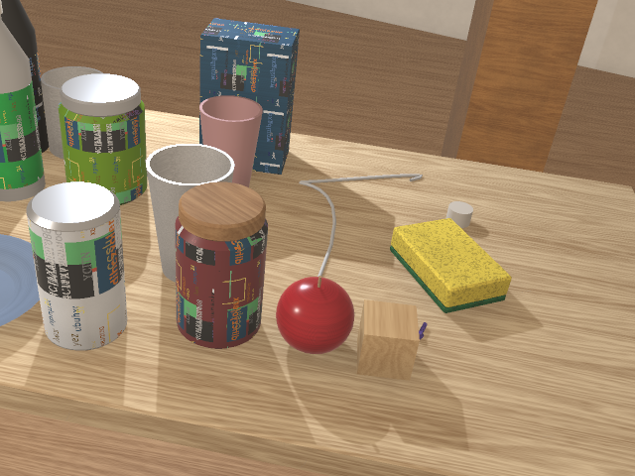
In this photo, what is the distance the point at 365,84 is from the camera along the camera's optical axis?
112.21 inches

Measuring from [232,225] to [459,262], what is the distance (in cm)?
25.3

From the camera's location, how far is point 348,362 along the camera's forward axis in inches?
22.71

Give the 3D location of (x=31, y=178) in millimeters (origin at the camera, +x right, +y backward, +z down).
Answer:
(-298, -722, -62)

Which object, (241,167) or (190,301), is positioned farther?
(241,167)

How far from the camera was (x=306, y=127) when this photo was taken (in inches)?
96.86

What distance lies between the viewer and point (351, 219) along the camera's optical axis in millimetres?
760

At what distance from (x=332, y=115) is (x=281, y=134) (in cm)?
180.3

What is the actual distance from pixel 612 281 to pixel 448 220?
17.4cm

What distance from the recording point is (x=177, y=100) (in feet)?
8.33

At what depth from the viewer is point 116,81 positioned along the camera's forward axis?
711 mm

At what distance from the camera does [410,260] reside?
0.68 meters

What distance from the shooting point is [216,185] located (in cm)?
54.9

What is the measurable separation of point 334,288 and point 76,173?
314mm

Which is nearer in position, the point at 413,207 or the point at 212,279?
the point at 212,279

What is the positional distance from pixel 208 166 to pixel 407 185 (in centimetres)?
28.8

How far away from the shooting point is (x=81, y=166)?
0.70 meters

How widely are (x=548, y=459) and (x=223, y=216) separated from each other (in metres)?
0.30

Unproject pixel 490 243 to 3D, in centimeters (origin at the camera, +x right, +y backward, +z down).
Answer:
(18.4, -74.9, 0.6)

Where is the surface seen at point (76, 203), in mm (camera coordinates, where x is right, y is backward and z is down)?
(-176, -509, -25)
